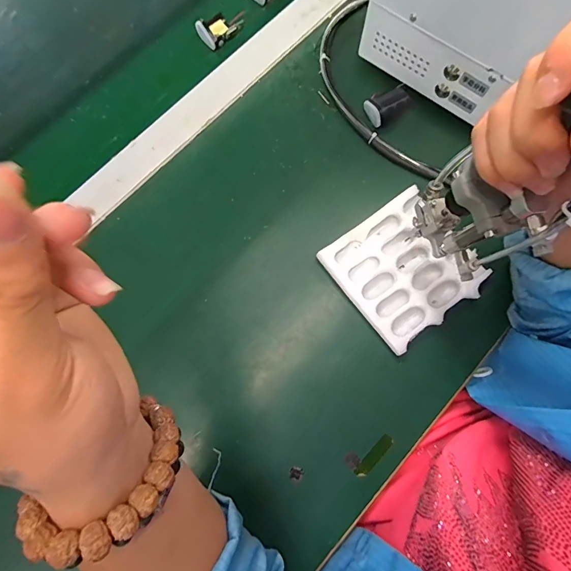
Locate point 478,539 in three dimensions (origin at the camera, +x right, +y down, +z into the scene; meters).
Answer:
(0.128, 0.169, 0.248)

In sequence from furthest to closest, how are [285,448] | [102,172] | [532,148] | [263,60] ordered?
[263,60] > [102,172] > [285,448] > [532,148]

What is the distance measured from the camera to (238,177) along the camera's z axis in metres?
0.431

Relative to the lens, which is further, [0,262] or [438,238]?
[438,238]

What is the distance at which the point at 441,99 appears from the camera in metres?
0.427

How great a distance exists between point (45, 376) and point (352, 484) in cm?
31.4

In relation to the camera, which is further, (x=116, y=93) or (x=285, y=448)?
(x=116, y=93)

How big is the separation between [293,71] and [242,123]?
0.097 metres

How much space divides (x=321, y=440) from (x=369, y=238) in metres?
0.215

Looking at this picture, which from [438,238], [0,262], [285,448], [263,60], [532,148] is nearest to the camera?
[0,262]

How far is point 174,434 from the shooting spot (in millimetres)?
193

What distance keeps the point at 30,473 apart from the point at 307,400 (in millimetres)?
273

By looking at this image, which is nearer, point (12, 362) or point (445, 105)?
point (12, 362)

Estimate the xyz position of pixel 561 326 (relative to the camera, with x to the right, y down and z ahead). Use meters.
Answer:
(0.241, 0.036, 0.326)

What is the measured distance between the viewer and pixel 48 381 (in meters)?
0.117

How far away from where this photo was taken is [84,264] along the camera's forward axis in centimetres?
13.5

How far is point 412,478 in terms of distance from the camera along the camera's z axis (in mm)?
364

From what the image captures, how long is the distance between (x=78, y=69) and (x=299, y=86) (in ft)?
0.938

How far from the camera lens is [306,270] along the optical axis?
400mm

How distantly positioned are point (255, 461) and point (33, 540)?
226mm

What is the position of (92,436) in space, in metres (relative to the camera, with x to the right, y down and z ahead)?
(-0.067, 0.052, 0.129)

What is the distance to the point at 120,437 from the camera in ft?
0.495

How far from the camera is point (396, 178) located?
1.396ft
